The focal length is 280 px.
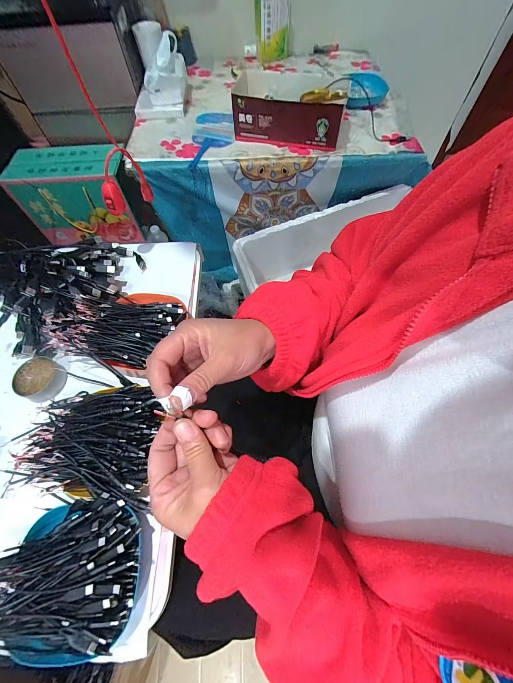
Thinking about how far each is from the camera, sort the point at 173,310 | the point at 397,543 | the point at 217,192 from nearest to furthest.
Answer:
the point at 397,543, the point at 173,310, the point at 217,192

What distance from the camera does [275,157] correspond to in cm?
66.9

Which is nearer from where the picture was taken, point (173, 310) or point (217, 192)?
point (173, 310)

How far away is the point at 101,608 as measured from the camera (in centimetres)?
27.6

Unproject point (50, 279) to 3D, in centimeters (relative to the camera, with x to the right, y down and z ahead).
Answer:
(-32.9, -10.0, 45.1)

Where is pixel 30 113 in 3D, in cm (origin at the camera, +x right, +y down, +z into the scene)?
(-61.4, -62.1, 76.6)

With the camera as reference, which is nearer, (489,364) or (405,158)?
(489,364)

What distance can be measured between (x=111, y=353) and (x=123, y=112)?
0.749 metres

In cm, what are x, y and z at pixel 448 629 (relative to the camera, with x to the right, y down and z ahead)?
(11.3, 16.9, 16.6)

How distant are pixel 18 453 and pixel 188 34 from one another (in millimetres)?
1125

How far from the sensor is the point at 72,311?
43.7 centimetres

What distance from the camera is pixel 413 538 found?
19.4 centimetres

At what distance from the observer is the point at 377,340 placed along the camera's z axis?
0.741ft

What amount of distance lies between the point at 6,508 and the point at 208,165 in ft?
2.384

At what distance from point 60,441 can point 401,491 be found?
37.5 centimetres

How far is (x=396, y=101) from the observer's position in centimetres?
79.3

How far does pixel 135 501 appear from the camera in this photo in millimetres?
332

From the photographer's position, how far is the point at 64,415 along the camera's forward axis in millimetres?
368

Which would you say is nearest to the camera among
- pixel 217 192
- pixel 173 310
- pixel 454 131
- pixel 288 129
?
pixel 173 310

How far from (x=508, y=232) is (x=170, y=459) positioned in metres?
0.273

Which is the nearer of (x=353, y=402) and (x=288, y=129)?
(x=353, y=402)

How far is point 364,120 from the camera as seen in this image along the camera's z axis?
2.436 ft

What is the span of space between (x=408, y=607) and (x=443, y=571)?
54mm
